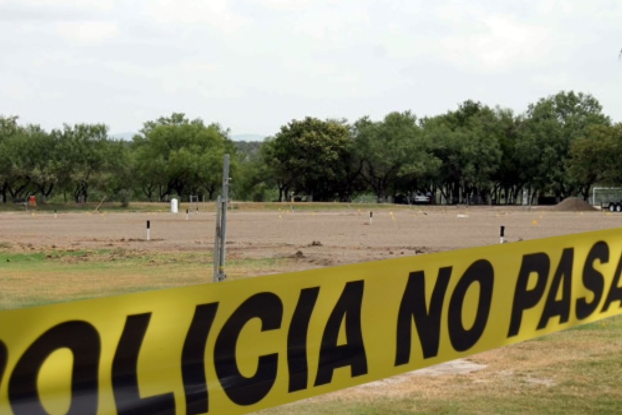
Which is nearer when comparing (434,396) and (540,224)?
(434,396)

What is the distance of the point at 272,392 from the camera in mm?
3972

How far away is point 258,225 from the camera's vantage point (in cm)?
4784

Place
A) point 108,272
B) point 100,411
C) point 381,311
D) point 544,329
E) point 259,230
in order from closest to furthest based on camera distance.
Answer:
1. point 100,411
2. point 381,311
3. point 544,329
4. point 108,272
5. point 259,230

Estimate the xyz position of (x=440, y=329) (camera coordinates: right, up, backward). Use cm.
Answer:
(67, -63, -467)

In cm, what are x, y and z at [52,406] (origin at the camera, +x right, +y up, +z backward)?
(-91, -70, -317)

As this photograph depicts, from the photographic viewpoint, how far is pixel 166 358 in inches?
139

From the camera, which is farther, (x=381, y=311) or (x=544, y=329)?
(x=544, y=329)

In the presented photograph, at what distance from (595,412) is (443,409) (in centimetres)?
110

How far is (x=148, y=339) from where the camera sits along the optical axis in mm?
3446

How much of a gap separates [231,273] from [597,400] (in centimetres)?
1407

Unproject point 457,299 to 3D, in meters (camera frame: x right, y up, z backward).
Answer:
(0.77, -0.48, -4.77)

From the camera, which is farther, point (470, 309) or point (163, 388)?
point (470, 309)

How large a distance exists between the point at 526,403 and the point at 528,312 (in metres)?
2.01

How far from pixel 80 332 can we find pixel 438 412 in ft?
13.3

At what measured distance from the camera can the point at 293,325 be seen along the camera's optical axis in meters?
4.02

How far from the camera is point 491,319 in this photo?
4.96 metres

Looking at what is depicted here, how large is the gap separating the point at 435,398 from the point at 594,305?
1.97 meters

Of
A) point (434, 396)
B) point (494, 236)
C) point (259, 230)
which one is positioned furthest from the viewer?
point (259, 230)

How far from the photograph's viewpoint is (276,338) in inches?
156

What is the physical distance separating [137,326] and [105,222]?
166ft

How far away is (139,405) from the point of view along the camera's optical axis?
343 centimetres

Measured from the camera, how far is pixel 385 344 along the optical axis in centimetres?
444
